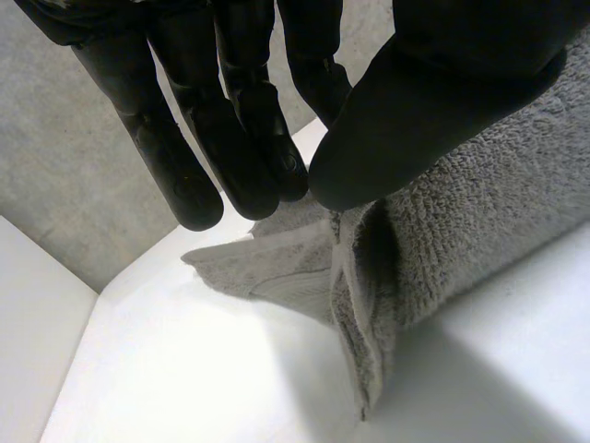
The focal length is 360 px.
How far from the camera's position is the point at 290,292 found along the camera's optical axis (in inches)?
11.67

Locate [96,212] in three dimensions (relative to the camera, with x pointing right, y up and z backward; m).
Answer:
(-0.357, 0.021, -0.645)

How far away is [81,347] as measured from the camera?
510 millimetres

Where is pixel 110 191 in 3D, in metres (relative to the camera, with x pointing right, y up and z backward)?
(-0.330, 0.059, -0.640)

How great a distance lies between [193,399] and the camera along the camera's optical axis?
10.71 inches

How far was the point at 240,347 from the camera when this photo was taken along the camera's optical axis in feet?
0.936

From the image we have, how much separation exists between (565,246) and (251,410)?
20.4 cm

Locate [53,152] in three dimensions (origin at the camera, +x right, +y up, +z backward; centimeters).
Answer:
(-40.3, 11.9, -59.5)

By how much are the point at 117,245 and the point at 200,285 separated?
13.36 inches

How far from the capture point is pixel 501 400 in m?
0.150

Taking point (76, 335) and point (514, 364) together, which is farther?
point (76, 335)

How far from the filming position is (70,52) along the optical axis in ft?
1.840

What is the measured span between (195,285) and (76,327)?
268 mm

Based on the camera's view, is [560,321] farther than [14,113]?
No

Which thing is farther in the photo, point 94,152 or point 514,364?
point 94,152

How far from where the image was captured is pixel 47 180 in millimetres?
606

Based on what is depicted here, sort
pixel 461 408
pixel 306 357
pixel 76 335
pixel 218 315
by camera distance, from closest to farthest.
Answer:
pixel 461 408, pixel 306 357, pixel 218 315, pixel 76 335

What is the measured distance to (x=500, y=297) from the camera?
0.612ft

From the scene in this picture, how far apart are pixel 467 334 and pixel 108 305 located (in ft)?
1.854

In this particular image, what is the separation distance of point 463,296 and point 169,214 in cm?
59.0

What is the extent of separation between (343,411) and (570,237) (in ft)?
0.495

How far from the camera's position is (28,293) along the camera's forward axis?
0.524 m

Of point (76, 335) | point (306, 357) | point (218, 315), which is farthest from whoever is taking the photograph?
point (76, 335)
